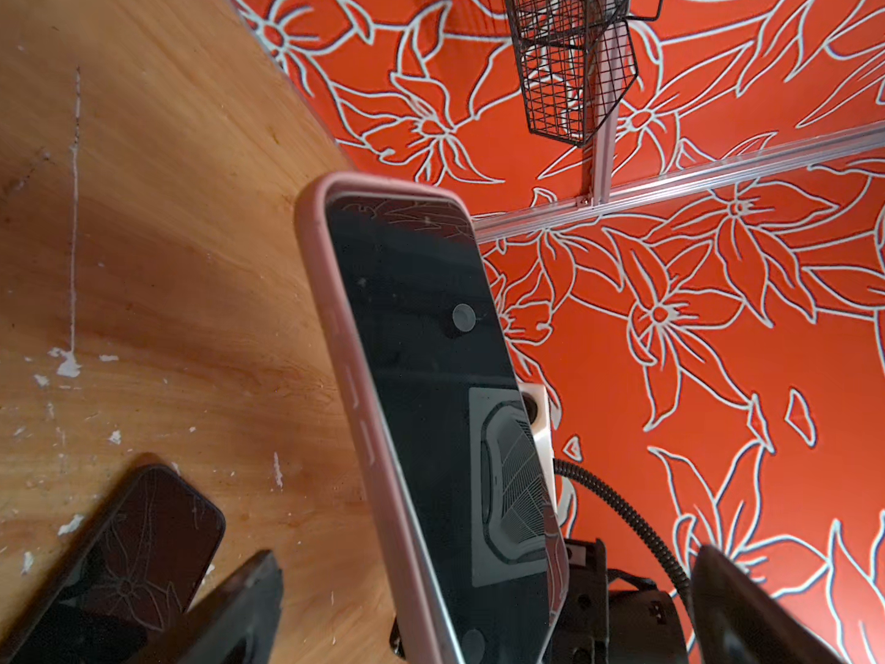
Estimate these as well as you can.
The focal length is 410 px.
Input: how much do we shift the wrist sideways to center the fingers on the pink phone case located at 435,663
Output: Left by 1.0 cm.
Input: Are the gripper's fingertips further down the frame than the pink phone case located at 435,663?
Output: No.
